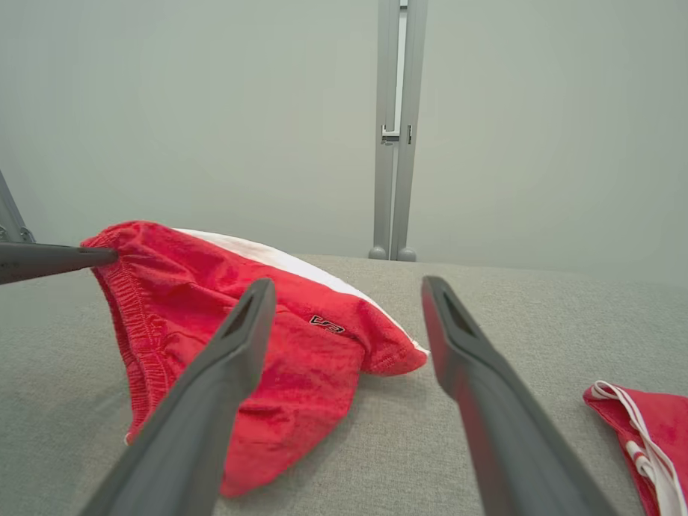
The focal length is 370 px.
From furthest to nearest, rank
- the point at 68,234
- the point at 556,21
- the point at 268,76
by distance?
the point at 68,234, the point at 268,76, the point at 556,21

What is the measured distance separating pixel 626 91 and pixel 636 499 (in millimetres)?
648

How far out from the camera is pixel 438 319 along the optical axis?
9.2 centimetres

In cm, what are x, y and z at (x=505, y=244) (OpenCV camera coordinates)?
(34.3, -2.8, 79.2)

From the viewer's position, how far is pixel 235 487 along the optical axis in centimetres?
23.3

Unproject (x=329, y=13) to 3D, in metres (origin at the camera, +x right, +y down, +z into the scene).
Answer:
(-0.025, -0.429, 0.642)

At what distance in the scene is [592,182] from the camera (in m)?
0.700

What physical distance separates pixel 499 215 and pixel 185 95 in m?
0.691

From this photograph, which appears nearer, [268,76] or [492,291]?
[492,291]

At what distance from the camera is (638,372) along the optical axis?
1.113 feet

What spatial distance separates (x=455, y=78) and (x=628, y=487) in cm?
63.1

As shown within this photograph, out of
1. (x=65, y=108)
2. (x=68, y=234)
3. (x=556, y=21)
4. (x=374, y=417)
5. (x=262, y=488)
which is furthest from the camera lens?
(x=68, y=234)

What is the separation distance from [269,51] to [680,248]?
885 mm

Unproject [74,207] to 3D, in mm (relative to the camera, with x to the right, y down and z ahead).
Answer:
(-704, -132, 935)

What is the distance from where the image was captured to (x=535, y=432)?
0.212ft

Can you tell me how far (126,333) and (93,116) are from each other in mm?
759

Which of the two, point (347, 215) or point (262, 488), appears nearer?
point (262, 488)

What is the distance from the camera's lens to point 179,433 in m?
0.063

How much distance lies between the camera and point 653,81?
1.988 ft

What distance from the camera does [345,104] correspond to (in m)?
0.710

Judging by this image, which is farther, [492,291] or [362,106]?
[362,106]

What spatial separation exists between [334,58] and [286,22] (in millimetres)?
106

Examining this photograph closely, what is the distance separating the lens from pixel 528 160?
0.703 m
